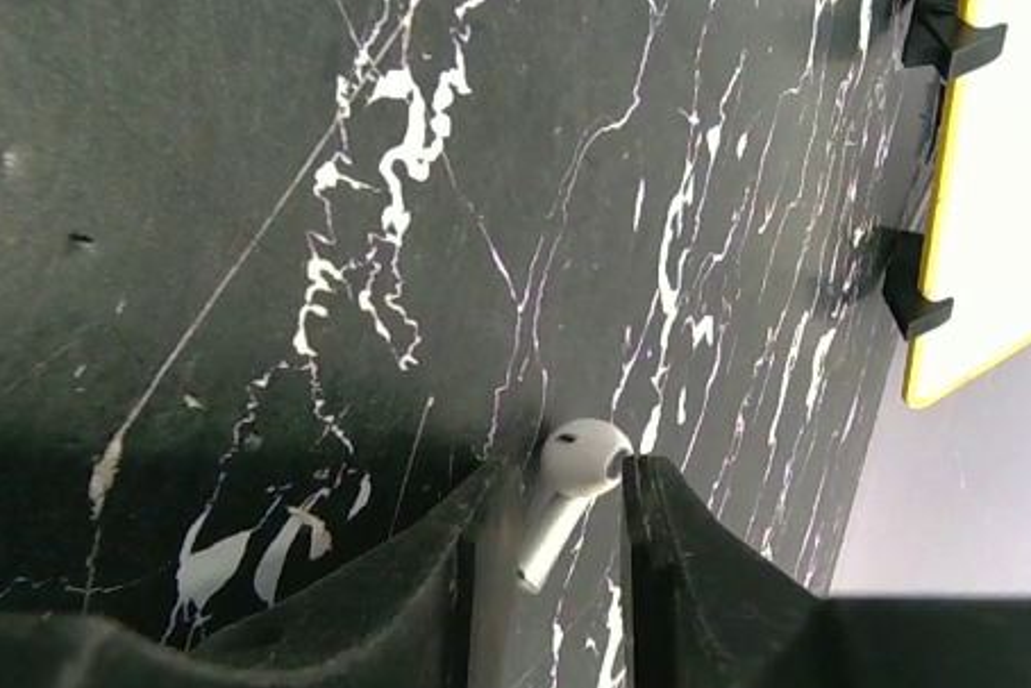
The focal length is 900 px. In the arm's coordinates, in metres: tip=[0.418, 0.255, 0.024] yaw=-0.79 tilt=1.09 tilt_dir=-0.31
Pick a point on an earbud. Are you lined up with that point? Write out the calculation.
Earbud: pixel (573, 462)
Spot straight below the gripper: (508, 451)
Gap right in the image ≈ 0.011 m
Gap up in the image ≈ -0.006 m
Image right, in the arm's axes = (cos(yaw), sin(yaw)) = (cos(-0.79), sin(-0.79)) = (0.704, -0.710)
Image up, in the arm's axes = (-sin(yaw), cos(yaw)) = (0.710, 0.704)
Move = gap right · image right + gap up · image up = 0.011 · (0.704, -0.710) + (-0.006) · (0.710, 0.704) = (0.003, -0.012) m
New position = tip + move = (0.418, 0.255) + (0.003, -0.012) = (0.421, 0.243) m
Length of the move = √(0.003² + (-0.012)²) = 0.012 m
Lined up (within 0.02 m)? 0.012 < 0.02, so yes
